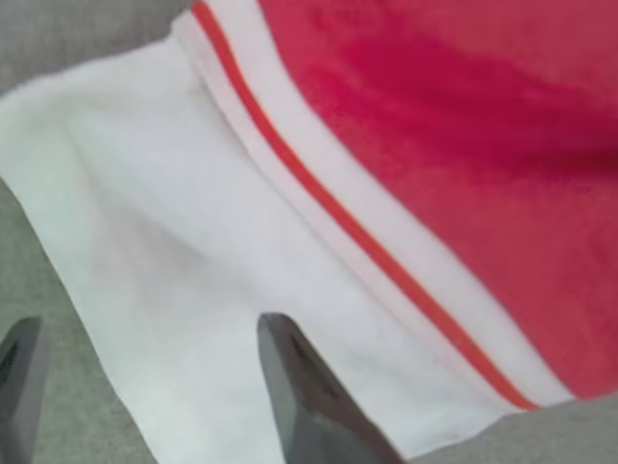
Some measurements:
Between the spot at (256, 301) and the spot at (343, 456), which is nearer the lens?
Answer:
the spot at (343, 456)
Figure out the depth difference between the spot at (64, 331) and the closer spot at (351, 423)
Answer:
0.066 m
For this image, determine the depth of the spot at (156, 343).
Answer:
0.145 m
